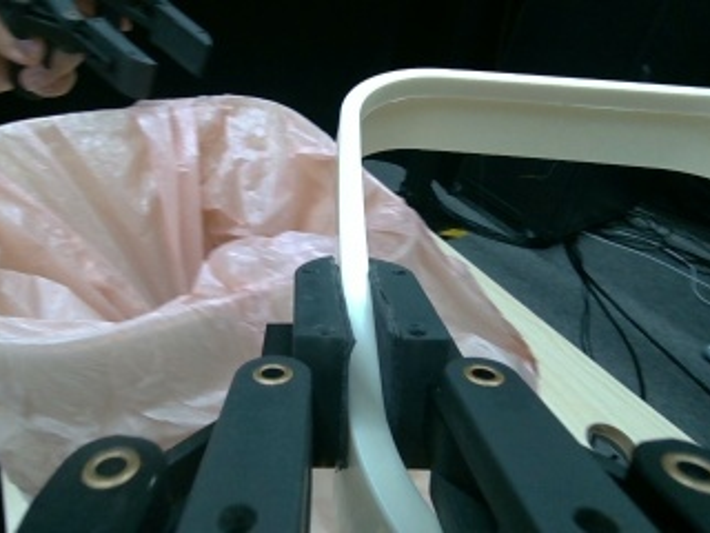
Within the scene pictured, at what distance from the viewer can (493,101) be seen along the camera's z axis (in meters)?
0.193

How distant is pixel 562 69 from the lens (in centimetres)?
159.1

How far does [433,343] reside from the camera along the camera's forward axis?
0.249ft

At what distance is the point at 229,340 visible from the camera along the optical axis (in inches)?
5.66

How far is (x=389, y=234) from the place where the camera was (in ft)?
0.630

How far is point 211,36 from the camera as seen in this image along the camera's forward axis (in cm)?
130.5

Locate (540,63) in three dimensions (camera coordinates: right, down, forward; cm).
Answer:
(59.2, -65.6, 161.2)

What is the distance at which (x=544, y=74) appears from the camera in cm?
162.1

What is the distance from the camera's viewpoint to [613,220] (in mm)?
2191

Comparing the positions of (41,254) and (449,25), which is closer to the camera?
(41,254)

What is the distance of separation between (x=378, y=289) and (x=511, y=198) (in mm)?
1947

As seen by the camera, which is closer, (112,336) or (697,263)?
(112,336)

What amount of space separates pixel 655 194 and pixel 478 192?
82.2 cm

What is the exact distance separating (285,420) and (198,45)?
0.889ft

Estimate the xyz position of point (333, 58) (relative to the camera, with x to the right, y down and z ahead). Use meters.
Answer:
(-0.073, -0.686, 1.588)

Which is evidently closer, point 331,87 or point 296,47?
point 296,47

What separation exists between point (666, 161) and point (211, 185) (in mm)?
217
